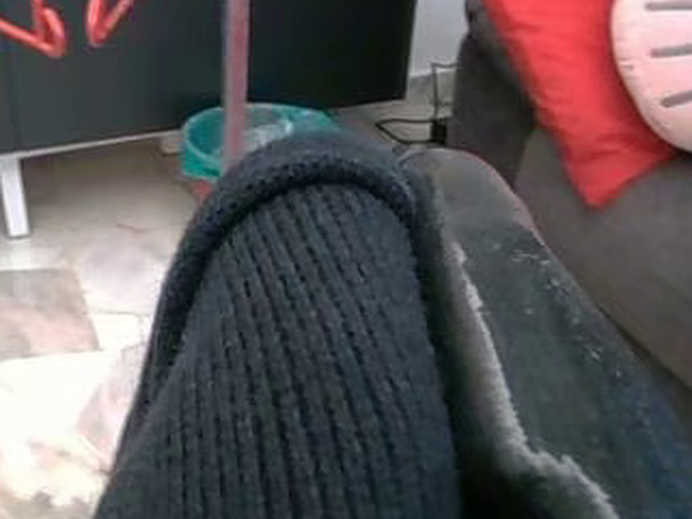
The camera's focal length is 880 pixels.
between point x=257, y=289 and point x=37, y=485 which is further from camera
(A) point x=257, y=289 (B) point x=37, y=485
Answer:
B
Tell me the distance from the camera to point x=453, y=337.
(A) 96 mm (B) 140 mm (C) 65 mm
Answer:
C
Work out how far point x=455, y=414 is from the camera's viewpoint.
(A) 9 mm (B) 62 mm (C) 17 mm (D) 32 mm
Answer:
B
Estimate depth: point x=464, y=287.
(A) 455 mm (B) 69 mm (C) 243 mm (D) 129 mm
Answer:
B
How far from point x=169, y=296 is point x=455, y=414?
Answer:
27 mm
Need depth of point x=427, y=354 from the camera.
(A) 107 mm (B) 63 mm
Answer:
B
